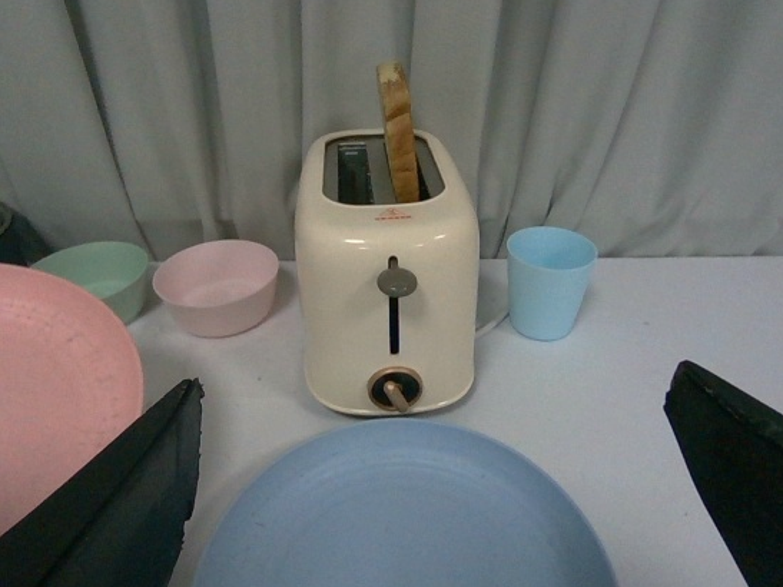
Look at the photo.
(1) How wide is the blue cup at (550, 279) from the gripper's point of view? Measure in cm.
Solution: Best guess: 6.4 cm.
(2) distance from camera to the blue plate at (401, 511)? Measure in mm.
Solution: 351 mm from the camera.
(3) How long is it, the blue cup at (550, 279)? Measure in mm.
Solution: Probably 100 mm.
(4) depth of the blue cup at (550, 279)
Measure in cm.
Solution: About 45.2 cm from the camera.
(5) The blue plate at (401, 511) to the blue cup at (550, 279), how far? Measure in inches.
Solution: That's roughly 8.4 in.
